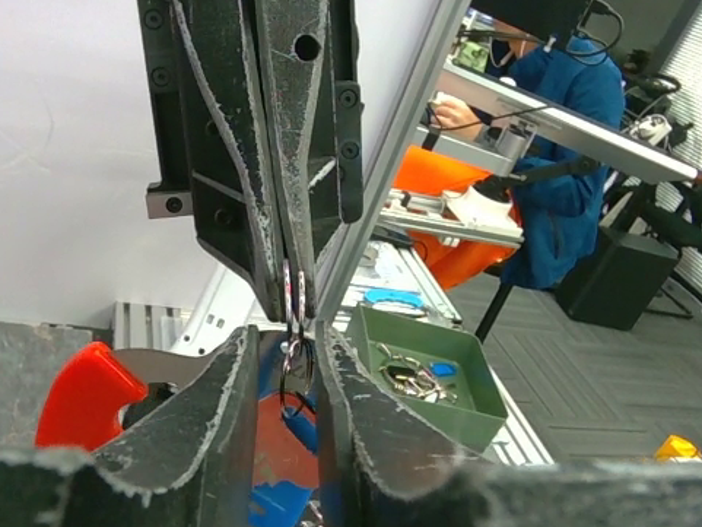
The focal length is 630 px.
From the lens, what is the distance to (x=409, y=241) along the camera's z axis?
1347 mm

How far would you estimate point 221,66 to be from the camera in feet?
0.588

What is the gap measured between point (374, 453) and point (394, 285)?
1.084 m

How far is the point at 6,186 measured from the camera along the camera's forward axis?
2.291 ft

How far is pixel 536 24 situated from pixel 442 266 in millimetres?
790

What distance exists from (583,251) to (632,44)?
3234mm

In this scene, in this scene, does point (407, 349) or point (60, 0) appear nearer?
point (60, 0)

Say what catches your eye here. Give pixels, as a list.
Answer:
- blue-headed key (278, 505)

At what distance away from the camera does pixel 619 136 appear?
2.936ft

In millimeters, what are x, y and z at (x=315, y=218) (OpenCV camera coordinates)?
(-13, -16, 217)

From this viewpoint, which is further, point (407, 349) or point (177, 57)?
point (407, 349)

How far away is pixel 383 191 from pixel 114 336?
1.296ft

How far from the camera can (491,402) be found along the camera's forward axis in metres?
0.898

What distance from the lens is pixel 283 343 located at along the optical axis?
151mm

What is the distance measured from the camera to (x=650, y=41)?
174.94 inches

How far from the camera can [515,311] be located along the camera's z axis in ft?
9.974

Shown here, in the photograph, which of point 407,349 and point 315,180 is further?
point 407,349

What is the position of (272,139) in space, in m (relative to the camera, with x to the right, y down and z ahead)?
(-0.022, -0.034, 0.172)
